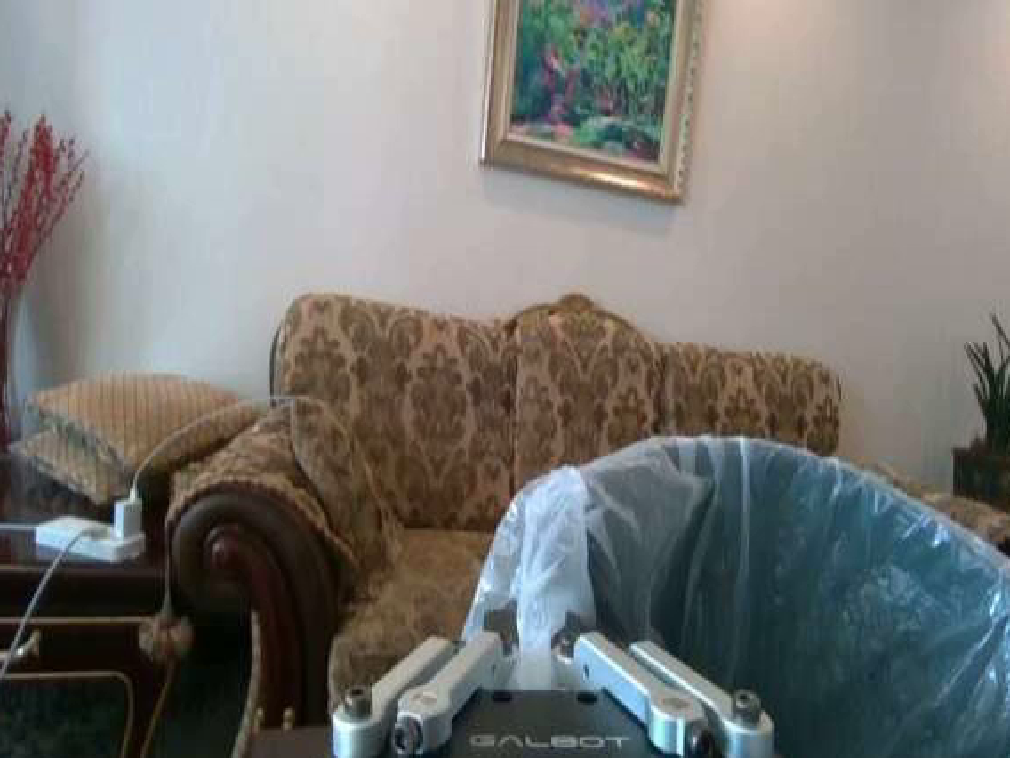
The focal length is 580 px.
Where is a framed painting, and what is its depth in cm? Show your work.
Pixel: (591, 79)
Edges: (488, 84), (692, 101)
Size in pixels = √((692 - 488)² + (101 - 84)²) = 205 px
Actual size ≈ 77.6 cm
Distance from the camera = focal length × actual size / size in pixels = 580 × 77.6 / 205 = 219.6 cm
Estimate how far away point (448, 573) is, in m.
1.417
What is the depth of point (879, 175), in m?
2.405
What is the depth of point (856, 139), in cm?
236.2
